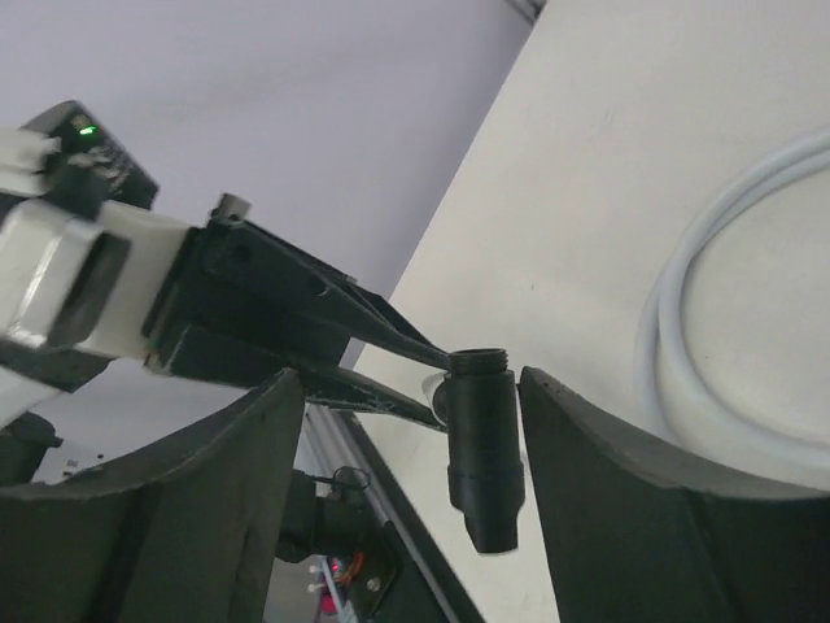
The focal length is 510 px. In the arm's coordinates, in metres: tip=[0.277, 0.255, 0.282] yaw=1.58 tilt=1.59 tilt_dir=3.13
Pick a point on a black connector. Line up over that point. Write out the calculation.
Black connector: pixel (485, 470)
Where the gripper would land: (472, 405)
Offset right in the picture ≈ -0.006 m (measured parallel to the ground, though from here the point appears right of the landing spot)
Offset up in the picture ≈ -0.017 m
Picture right, in the arm's axes = (cos(yaw), sin(yaw)) = (cos(1.58), sin(1.58)) = (-0.009, 1.000)
Picture up, in the arm's axes = (-sin(yaw), cos(yaw)) = (-1.000, -0.009)
Move = offset right × picture right + offset up × picture up = -0.006 × (-0.009, 1.000) + (-0.017) × (-1.000, -0.009) = (0.017, -0.006) m
Target = tip + move = (0.277, 0.255) + (0.017, -0.006) = (0.294, 0.249) m
Length of the move = √(0.017² + (-0.006)²) = 0.018 m
Lined up before the move (within 0.02 m)? 0.018 < 0.02, so yes
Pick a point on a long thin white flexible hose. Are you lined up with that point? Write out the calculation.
Long thin white flexible hose: pixel (806, 156)
Where the gripper would land: (472, 405)
Offset right in the picture ≈ 0.122 m
Offset up in the picture ≈ 0.218 m
Picture right, in the arm's axes = (cos(yaw), sin(yaw)) = (cos(1.58), sin(1.58)) = (-0.009, 1.000)
Picture up, in the arm's axes = (-sin(yaw), cos(yaw)) = (-1.000, -0.009)
Move = offset right × picture right + offset up × picture up = 0.122 × (-0.009, 1.000) + 0.218 × (-1.000, -0.009) = (-0.219, 0.120) m
Target = tip + move = (0.277, 0.255) + (-0.219, 0.120) = (0.058, 0.375) m
Length of the move = √((-0.219)² + 0.120²) = 0.250 m
Lined up (within 0.02 m)? 0.250 ≥ 0.02, so no
